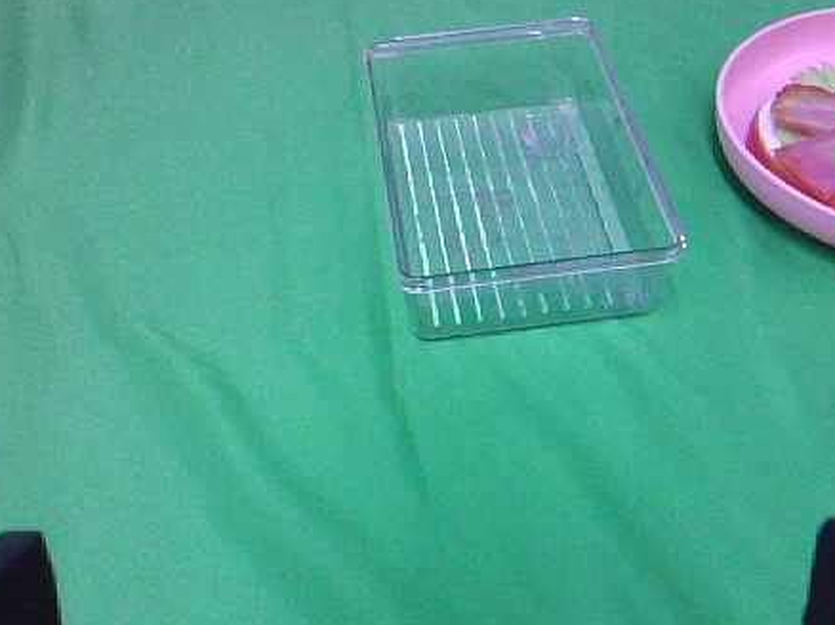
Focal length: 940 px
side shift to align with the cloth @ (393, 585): 0.5 inches to the left
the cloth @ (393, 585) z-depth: 14.9 inches
